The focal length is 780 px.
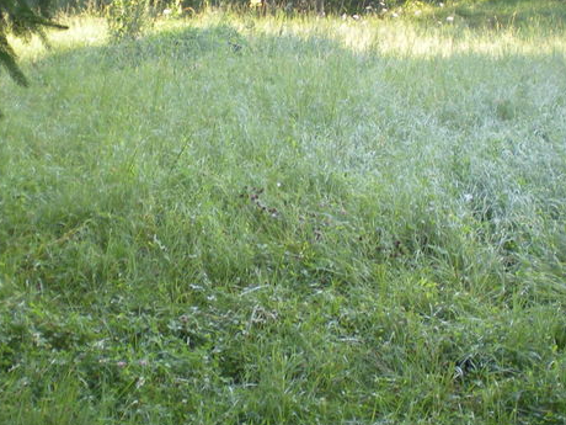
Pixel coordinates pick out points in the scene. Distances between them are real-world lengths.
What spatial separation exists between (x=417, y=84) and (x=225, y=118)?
6.83 ft

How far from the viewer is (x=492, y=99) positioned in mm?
6841

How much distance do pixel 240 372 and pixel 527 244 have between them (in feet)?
5.93

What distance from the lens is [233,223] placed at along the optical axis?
443 cm

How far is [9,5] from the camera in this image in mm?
2716

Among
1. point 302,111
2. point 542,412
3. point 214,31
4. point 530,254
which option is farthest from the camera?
point 214,31

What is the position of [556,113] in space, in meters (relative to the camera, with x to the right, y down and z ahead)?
(2.30, -0.83, 6.38)

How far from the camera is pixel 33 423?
292 centimetres

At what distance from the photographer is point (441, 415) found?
3.03 meters

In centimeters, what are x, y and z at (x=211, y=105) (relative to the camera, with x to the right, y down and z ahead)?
(-59, -89, 654)

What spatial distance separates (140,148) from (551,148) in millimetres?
2878

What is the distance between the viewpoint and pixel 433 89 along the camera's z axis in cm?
717

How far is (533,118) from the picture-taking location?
6277 millimetres

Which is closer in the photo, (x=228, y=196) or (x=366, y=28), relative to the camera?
(x=228, y=196)

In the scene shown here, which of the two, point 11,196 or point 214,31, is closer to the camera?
point 11,196

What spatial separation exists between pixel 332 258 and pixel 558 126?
283 centimetres

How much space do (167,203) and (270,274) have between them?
3.15 feet

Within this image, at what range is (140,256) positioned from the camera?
415cm

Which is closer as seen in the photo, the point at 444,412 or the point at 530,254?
the point at 444,412

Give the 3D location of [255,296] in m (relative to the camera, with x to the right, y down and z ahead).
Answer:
(-0.13, 0.40, 3.78)

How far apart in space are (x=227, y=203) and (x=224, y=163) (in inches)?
22.9

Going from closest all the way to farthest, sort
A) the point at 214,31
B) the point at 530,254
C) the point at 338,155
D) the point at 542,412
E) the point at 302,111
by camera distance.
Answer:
1. the point at 542,412
2. the point at 530,254
3. the point at 338,155
4. the point at 302,111
5. the point at 214,31

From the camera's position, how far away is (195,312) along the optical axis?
3.67 m
